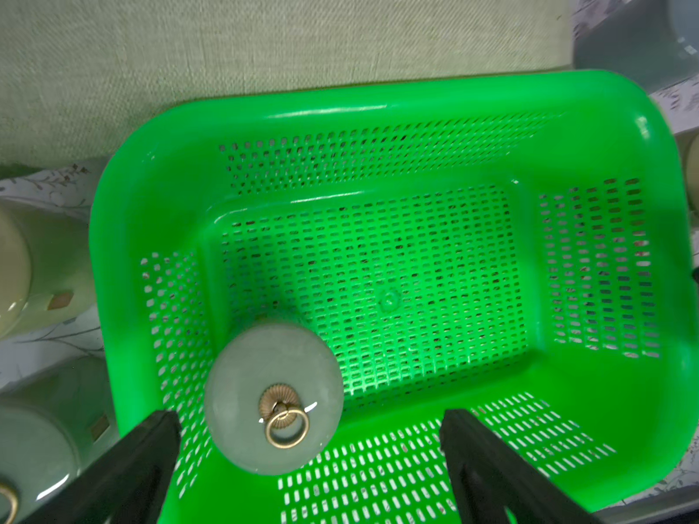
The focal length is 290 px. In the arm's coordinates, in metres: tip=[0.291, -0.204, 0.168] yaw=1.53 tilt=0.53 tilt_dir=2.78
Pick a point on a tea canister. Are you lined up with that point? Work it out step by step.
Tea canister: pixel (273, 394)
Going straight down, the gripper lands at: (296, 360)
Offset right in the image ≈ -0.012 m
Offset up in the image ≈ -0.016 m
Image right, in the arm's axes = (cos(yaw), sin(yaw)) = (cos(1.53), sin(1.53)) = (0.041, 0.999)
Image up, in the arm's axes = (-sin(yaw), cos(yaw)) = (-0.999, 0.041)
Move = offset right × image right + offset up × image up = -0.012 × (0.041, 0.999) + (-0.016) × (-0.999, 0.041) = (0.015, -0.013) m
Goal = tip + move = (0.291, -0.204) + (0.015, -0.013) = (0.306, -0.217) m
Distance to move = √(0.015² + (-0.013)²) = 0.01985 m
Lined up (within 0.02 m)? 0.01985 < 0.02, so yes
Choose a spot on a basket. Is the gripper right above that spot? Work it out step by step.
Basket: pixel (418, 97)
Going straight down, the gripper lands at: (296, 360)
Offset right in the image ≈ 0.072 m
Offset up in the image ≈ 0.143 m
Image right, in the arm's axes = (cos(yaw), sin(yaw)) = (cos(1.53), sin(1.53)) = (0.041, 0.999)
Image up, in the arm's axes = (-sin(yaw), cos(yaw)) = (-0.999, 0.041)
Move = offset right × image right + offset up × image up = 0.072 × (0.041, 0.999) + 0.143 × (-0.999, 0.041) = (-0.140, 0.078) m
Goal = tip + move = (0.291, -0.204) + (-0.140, 0.078) = (0.151, -0.126) m
Distance to move = √((-0.140)² + 0.078²) = 0.160 m
Lined up (within 0.02 m)? 0.160 ≥ 0.02, so no
